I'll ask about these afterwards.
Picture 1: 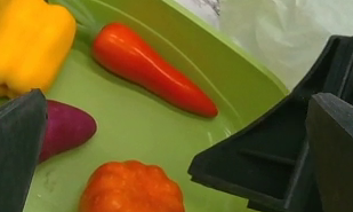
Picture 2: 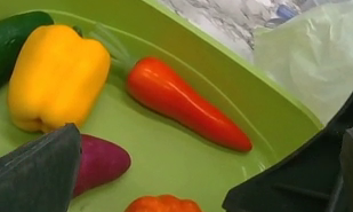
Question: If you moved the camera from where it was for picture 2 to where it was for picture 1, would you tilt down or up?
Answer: Down.

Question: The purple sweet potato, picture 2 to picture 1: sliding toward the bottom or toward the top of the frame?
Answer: Toward the top.

